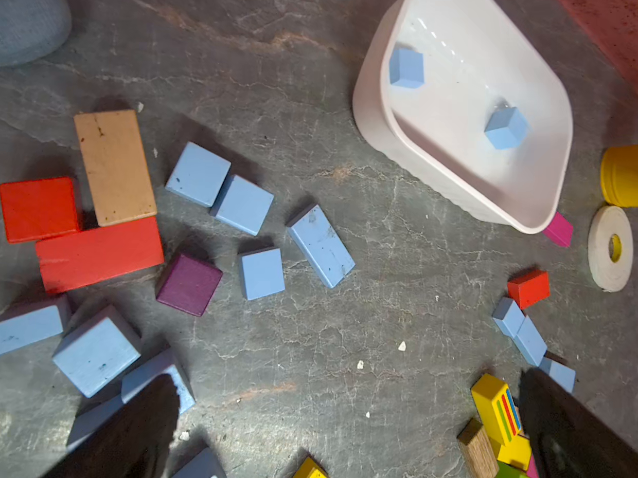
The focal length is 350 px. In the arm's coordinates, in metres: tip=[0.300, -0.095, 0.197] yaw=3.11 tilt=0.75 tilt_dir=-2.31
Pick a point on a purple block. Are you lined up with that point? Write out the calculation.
Purple block: at (189, 283)
Going straight down, the gripper lands at: (216, 284)
Error right in the image ≈ -0.021 m
Error up in the image ≈ 0.005 m
Image right, in the arm's axes = (cos(yaw), sin(yaw)) = (cos(3.11), sin(3.11)) = (-1.000, 0.032)
Image up, in the arm's axes = (-sin(yaw), cos(yaw)) = (-0.032, -1.000)
Move = error right · image right + error up · image up = -0.021 · (-1.000, 0.032) + 0.005 · (-0.032, -1.000) = (0.021, -0.006) m
Goal = tip + move = (0.300, -0.095) + (0.021, -0.006) = (0.321, -0.101) m
Length of the move = √(0.021² + (-0.006)²) = 0.022 m
Lined up (within 0.02 m)? 0.022 ≥ 0.02, so no
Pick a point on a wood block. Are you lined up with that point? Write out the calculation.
Wood block: at (114, 166)
Going straight down, the gripper lands at: (216, 284)
Error right in the image ≈ -0.062 m
Error up in the image ≈ 0.071 m
Image right, in the arm's axes = (cos(yaw), sin(yaw)) = (cos(3.11), sin(3.11)) = (-1.000, 0.032)
Image up, in the arm's axes = (-sin(yaw), cos(yaw)) = (-0.032, -1.000)
Move = error right · image right + error up · image up = -0.062 · (-1.000, 0.032) + 0.071 · (-0.032, -1.000) = (0.060, -0.073) m
Goal = tip + move = (0.300, -0.095) + (0.060, -0.073) = (0.360, -0.168) m
Length of the move = √(0.060² + (-0.073)²) = 0.094 m
Lined up (within 0.02 m)? 0.094 ≥ 0.02, so no
